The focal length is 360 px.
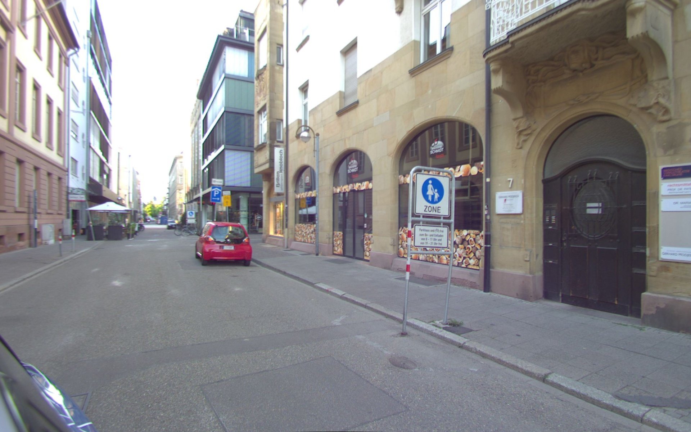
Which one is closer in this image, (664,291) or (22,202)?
(664,291)

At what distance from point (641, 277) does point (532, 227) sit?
1.63m

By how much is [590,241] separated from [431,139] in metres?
5.64

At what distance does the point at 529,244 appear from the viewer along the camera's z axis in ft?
20.7

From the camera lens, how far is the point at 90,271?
10766 millimetres

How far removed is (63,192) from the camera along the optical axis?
2479 cm

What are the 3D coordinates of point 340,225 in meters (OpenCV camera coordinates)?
(0.00, 0.39, 13.76)

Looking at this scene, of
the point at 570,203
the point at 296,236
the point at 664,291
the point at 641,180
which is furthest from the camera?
the point at 296,236

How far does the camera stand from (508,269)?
6.60 meters

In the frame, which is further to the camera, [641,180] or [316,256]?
[316,256]

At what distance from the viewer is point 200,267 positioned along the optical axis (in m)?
11.6

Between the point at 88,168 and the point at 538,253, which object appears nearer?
the point at 538,253

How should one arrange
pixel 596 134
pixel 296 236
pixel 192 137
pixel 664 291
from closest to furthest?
pixel 664 291 → pixel 596 134 → pixel 296 236 → pixel 192 137

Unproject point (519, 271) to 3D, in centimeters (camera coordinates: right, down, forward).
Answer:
(321, 100, 645)

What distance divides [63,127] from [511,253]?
29469mm

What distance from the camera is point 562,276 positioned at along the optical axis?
6.05 m

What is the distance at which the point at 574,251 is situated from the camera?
19.3 ft

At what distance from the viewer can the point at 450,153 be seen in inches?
202

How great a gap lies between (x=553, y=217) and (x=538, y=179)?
684 mm

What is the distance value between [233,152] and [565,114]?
29.5 metres

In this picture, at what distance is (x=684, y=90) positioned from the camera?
4440mm

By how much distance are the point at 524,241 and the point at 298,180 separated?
40.4 ft

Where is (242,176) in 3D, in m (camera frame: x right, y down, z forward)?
(-8.81, -3.36, 32.42)
